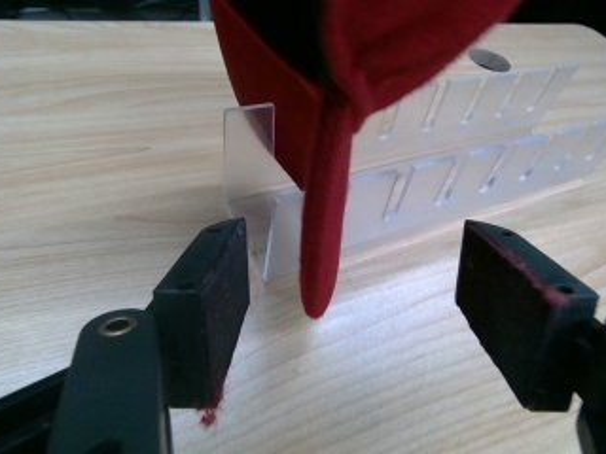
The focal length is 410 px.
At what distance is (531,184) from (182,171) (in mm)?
244

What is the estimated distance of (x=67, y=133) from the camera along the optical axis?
0.274 metres

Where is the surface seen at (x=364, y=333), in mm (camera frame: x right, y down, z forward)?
(33, 57, 214)

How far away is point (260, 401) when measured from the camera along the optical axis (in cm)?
18.5

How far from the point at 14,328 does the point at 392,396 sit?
17.9cm

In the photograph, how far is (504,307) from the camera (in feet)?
0.268

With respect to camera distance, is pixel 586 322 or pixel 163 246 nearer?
pixel 586 322

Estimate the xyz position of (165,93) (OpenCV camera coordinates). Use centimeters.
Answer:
(-10.6, -10.3, 31.8)

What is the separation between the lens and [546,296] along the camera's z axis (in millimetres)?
69

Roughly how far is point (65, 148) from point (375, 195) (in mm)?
201

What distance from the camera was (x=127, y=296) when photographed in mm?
208

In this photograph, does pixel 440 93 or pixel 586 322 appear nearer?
pixel 586 322

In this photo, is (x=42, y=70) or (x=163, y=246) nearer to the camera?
(x=163, y=246)

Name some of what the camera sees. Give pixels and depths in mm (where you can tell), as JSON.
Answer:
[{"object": "wooden table", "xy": [55, 142], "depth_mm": 267}, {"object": "red cloth", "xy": [339, 86]}, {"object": "clear plastic rack", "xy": [444, 184]}]

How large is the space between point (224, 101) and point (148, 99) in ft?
0.183

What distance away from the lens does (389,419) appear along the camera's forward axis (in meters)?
0.189

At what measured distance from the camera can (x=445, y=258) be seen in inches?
10.10

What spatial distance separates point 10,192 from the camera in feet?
0.777
